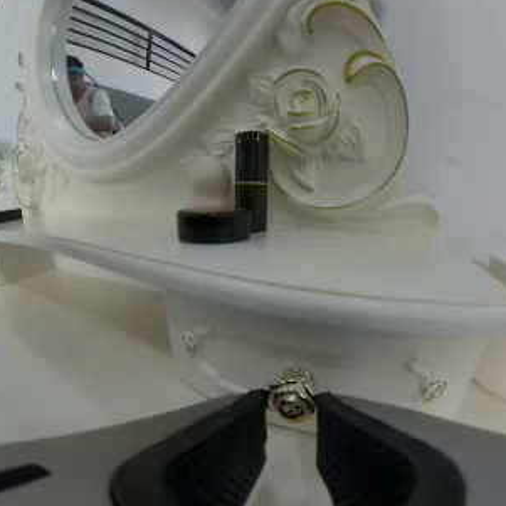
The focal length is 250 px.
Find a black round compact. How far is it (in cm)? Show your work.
Position in the image: (214, 227)
Endpoints: (177, 226), (251, 226)
Apparent size = 251 - 177 = 74 px
Actual size ≈ 4.8 cm
Depth = focal length · actual size / apparent size = 250 · 4.8 / 74 = 16.2 cm
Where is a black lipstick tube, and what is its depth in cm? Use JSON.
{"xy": [253, 182], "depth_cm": 17.8}
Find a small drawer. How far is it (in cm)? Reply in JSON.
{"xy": [328, 353], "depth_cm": 11.9}
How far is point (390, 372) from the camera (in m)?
0.106
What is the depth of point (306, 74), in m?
0.170
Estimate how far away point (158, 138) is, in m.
0.221
